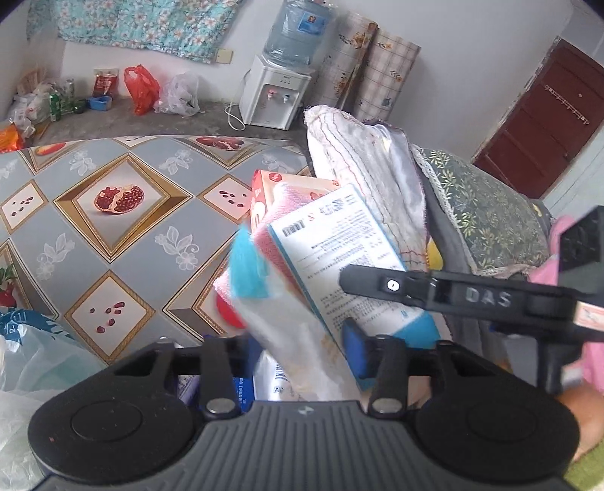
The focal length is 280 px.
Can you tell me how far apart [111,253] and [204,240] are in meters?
0.086

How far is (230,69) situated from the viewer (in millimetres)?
1232

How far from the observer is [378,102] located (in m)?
1.411

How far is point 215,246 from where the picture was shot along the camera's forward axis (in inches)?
9.54

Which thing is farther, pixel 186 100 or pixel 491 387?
pixel 186 100

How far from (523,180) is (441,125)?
84.1cm

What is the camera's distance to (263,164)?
0.351 m

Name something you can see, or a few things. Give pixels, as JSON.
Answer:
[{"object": "pink cloth", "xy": [269, 249]}, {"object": "box", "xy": [340, 246]}, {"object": "towel", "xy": [359, 159]}]

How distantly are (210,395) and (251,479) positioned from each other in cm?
3.0

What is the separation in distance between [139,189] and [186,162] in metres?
0.074

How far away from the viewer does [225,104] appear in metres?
1.391

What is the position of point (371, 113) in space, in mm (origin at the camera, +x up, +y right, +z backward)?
(850, 382, -1465)

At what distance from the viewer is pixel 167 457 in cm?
4.0

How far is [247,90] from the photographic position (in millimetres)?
1256

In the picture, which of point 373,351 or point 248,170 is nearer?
point 373,351

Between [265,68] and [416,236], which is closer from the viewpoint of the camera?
[416,236]

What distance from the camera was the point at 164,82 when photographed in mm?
1150

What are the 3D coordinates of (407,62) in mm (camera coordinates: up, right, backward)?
(1097, 562, -1220)
